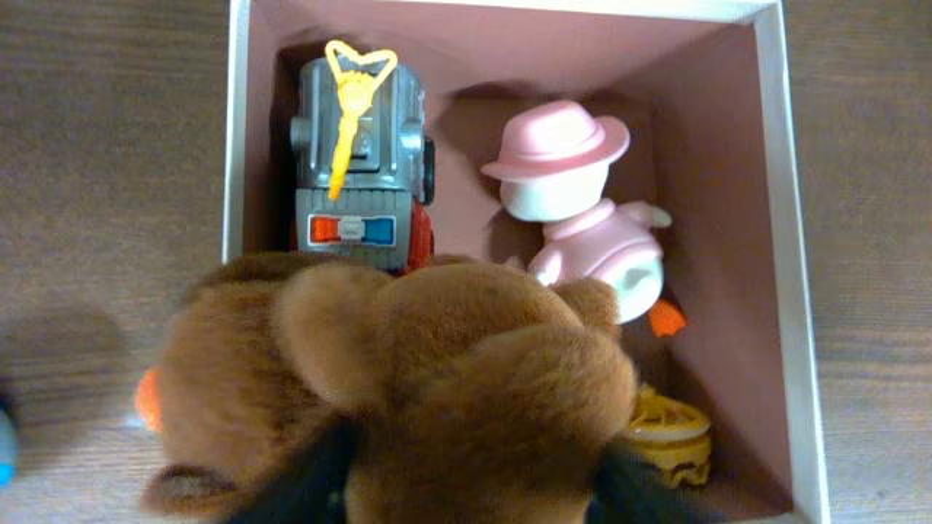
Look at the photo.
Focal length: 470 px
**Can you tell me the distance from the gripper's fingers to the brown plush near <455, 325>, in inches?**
0.9 inches

